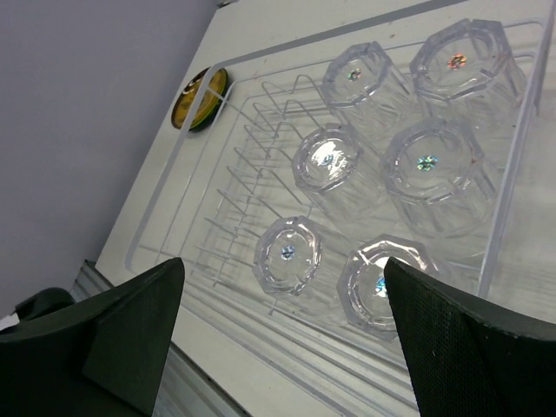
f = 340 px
Please report the distance between the lens and point (360, 344). Use centimetres.
32
Along the viewing direction, how far away is point (168, 198)? Use centimetres.
66
Depth of point (133, 373) from the viewer? Use centimetres.
10
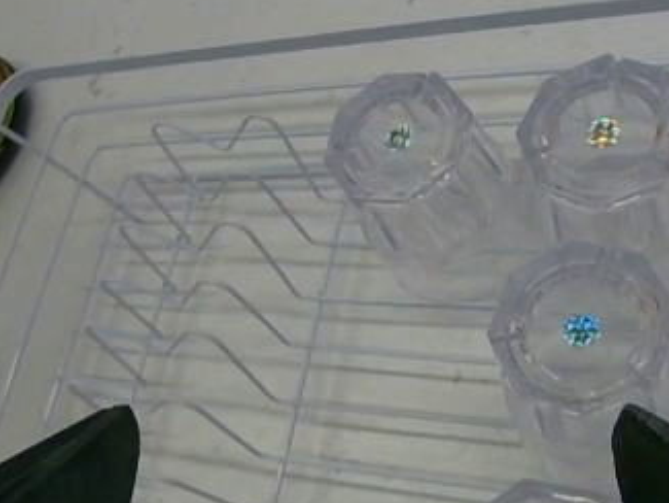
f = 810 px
Please report the distance between the lens and point (180, 75). Use centimetres.
60
Along the viewing direction, how far away is point (196, 135)? Use centimetres.
56
Depth of point (538, 491) from the viewer? Use centimetres.
26
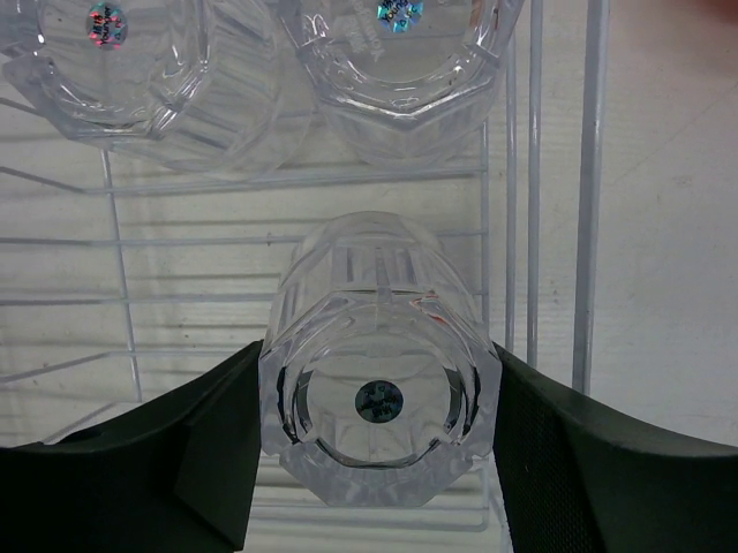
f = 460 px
Please report the distance between the lens and point (430, 166). Use centimetres.
23
Along the viewing direction, how far away is point (369, 520)? Use centimetres.
27
Depth of point (165, 353) from the viewer? Use centimetres.
27
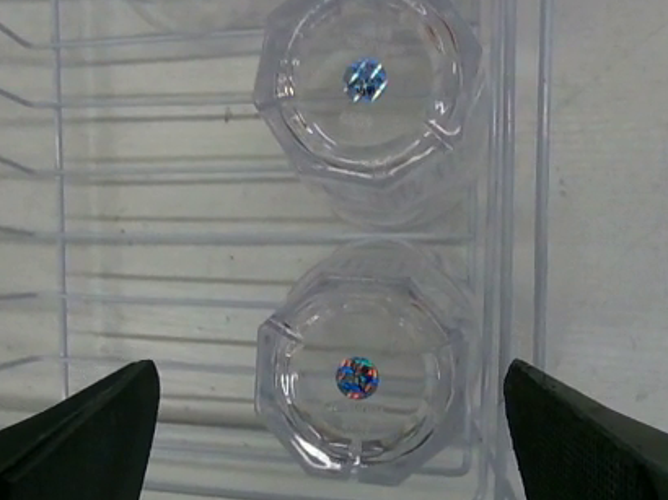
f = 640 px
Please report the distance between the lens and point (365, 236). Use centimetres.
30
Along the viewing direction, how far away is point (105, 176)? Use centimetres.
32
Depth of point (321, 7) from the viewer? Use centimetres.
19
